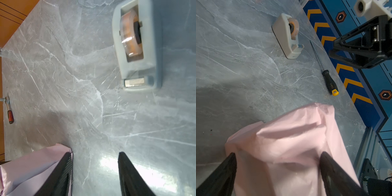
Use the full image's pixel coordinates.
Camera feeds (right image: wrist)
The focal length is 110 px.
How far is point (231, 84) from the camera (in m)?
0.208
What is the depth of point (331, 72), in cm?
49.6
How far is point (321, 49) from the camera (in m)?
0.518
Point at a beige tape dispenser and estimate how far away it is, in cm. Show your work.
Location: (287, 35)
Opposite edges: (277, 41), (298, 30)
Size in pixels = √((298 - 277)² + (41 - 30)²) = 24 px
Real size ≈ 6.7 cm
Depth = focal length · real size / size in pixels = 110 · 6.7 / 24 = 30.7 cm
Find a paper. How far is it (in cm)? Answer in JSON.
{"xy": [287, 135], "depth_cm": 8.2}
